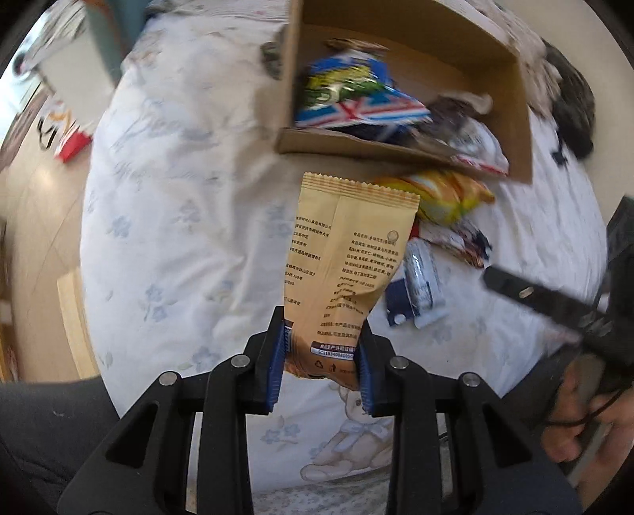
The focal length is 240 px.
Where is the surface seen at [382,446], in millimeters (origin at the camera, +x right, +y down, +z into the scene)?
(60, 180, 170)

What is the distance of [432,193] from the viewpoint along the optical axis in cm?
16.8

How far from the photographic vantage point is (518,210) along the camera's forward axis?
0.267 meters

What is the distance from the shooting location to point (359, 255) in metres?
0.094

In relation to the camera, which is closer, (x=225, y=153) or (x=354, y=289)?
(x=354, y=289)

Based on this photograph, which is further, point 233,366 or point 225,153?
point 225,153

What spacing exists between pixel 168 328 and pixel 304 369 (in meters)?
0.131

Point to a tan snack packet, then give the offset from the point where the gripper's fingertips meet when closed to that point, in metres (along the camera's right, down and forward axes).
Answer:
(349, 254), offset (0.012, -0.035, -0.036)

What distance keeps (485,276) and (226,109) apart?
286 mm

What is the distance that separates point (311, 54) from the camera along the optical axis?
0.662 feet

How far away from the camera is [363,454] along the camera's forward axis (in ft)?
0.542

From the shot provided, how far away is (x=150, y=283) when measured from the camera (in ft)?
0.548

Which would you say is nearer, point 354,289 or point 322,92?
point 354,289

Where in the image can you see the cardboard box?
[523,131]

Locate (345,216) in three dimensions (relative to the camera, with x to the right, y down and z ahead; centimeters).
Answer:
(1.1, -1.5, 9.4)

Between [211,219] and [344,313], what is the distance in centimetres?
14.6

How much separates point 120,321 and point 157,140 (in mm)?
179

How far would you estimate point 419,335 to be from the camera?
0.662ft

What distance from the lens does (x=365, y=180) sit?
0.743ft
